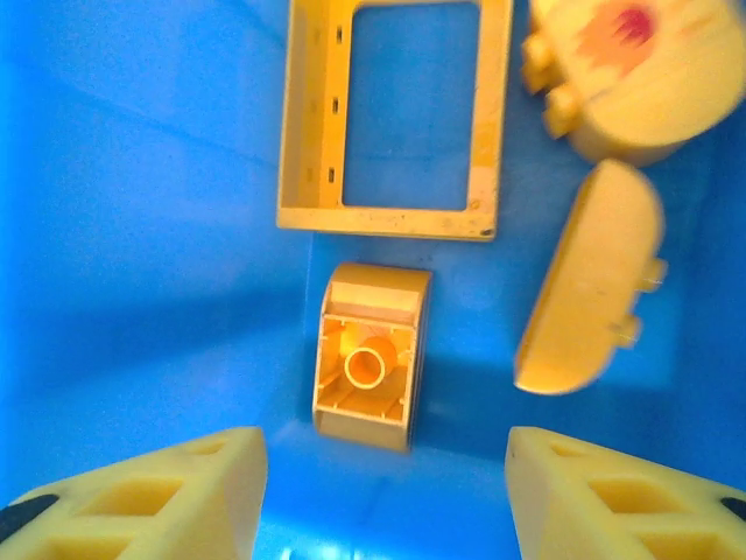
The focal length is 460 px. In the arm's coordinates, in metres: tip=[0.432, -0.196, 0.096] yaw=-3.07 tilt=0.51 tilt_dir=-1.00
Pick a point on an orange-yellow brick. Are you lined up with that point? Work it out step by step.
Orange-yellow brick: pixel (365, 356)
Going straight down, the gripper lands at: (437, 379)
Error right in the picture: about -0.021 m
Error up in the picture: about 0.011 m
Picture right, in the arm's axes = (cos(yaw), sin(yaw)) = (cos(-3.07), sin(-3.07)) = (-0.997, -0.072)
Picture up, in the arm's axes = (-sin(yaw), cos(yaw)) = (0.072, -0.997)
Move = error right * picture right + error up * picture up = -0.021 * (-0.997, -0.072) + 0.011 * (0.072, -0.997) = (0.022, -0.009) m
New position = tip + move = (0.432, -0.196) + (0.022, -0.009) = (0.454, -0.205) m
Length of the move = sqrt(0.022^2 + (-0.009)^2) = 0.024 m
Lined up (within 0.02 m)? 0.024 >= 0.02, so no
